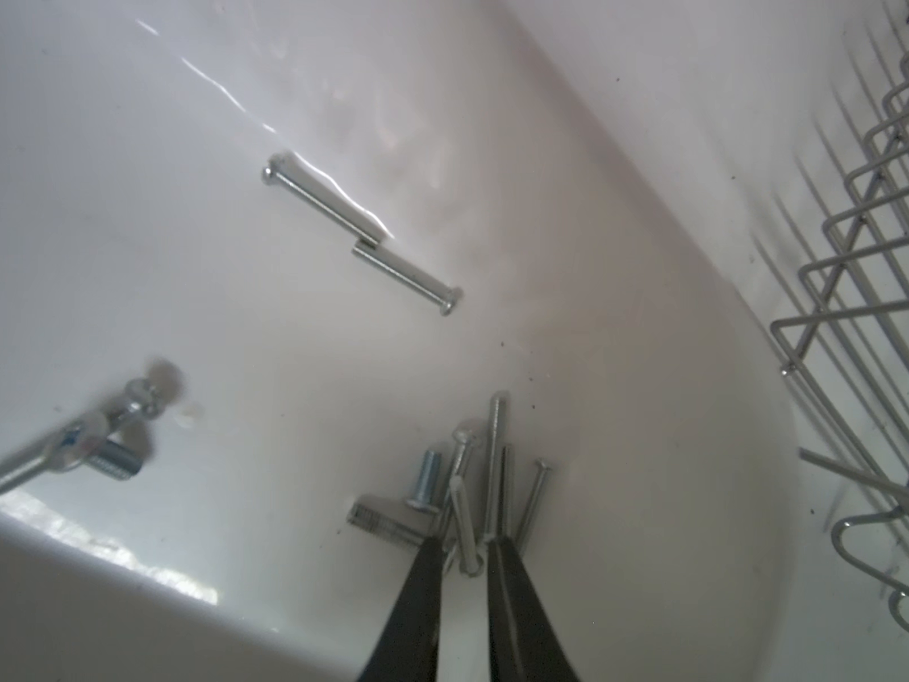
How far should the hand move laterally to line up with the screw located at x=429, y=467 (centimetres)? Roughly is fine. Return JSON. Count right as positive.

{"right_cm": -1}

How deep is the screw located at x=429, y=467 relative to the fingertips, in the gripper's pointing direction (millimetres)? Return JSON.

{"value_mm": 25}

